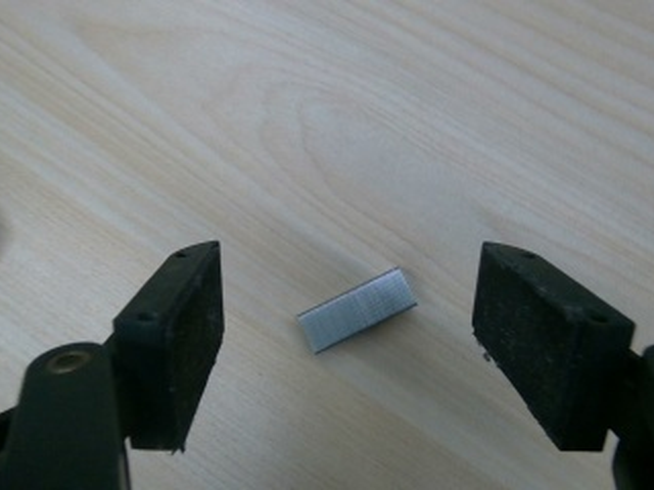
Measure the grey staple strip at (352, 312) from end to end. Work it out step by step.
Physical size ~ 3.3 cm
Edge pixels: (307, 334), (408, 285)
Size in the image = sqrt((408 - 307)**2 + (334 - 285)**2) = 112 px
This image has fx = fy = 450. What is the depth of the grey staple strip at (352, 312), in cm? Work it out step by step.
Depth = focal length * physical size / size in the image = 450 * 3.3 / 112 = 13.3 cm
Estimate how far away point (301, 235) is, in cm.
14.7
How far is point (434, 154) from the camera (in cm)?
14.8
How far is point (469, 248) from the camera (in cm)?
14.3
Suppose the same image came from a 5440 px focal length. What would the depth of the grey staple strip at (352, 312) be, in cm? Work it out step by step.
Depth = focal length * physical size / size in the image = 5440 * 3.3 / 112 = 160.3 cm
